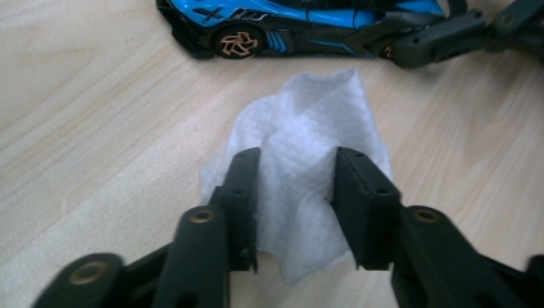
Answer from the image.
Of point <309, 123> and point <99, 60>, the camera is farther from point <99, 60>.
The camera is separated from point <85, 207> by 9.9 centimetres.
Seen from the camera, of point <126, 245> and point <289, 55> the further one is point <289, 55>.
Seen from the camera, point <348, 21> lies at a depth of 12.9 centimetres.
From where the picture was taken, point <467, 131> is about 16.0 centimetres away.
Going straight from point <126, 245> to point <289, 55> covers 11.0 centimetres.
